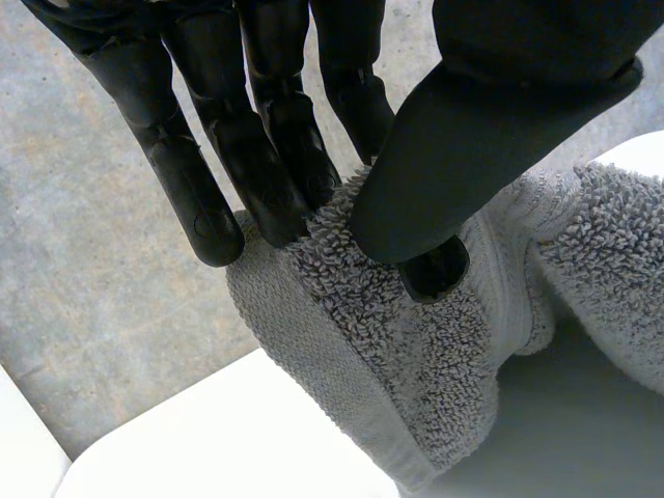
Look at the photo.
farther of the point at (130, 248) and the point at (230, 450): the point at (130, 248)
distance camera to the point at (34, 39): 21 inches
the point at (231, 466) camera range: 16 inches
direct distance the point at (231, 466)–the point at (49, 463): 12 inches
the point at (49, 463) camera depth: 21 inches
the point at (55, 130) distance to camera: 22 inches
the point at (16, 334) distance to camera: 22 inches
